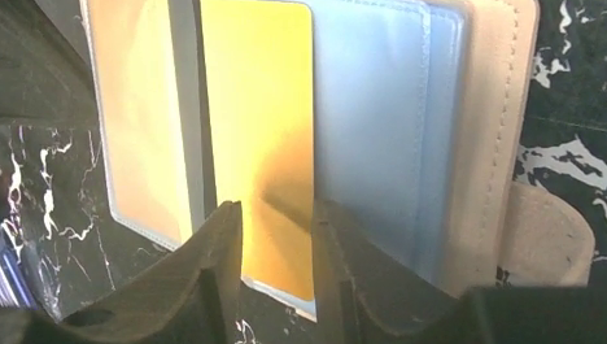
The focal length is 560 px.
The actual distance between the point at (306, 251) and the point at (248, 125) is close to 1.5 in.
The actual distance between the point at (522, 39) and the point at (361, 249) is close to 2.1 in.
The actual distance between the point at (570, 161) and the point at (439, 44) is close to 1.4 in.
Measured from the camera, the point at (361, 249) is 4.1 in away.
Judging by eye, the point at (522, 39) is 4.4 in from the camera.
Measured from the camera, the point at (570, 161) is 4.5 in away.
The depth of the point at (439, 44) is 4.6 in.
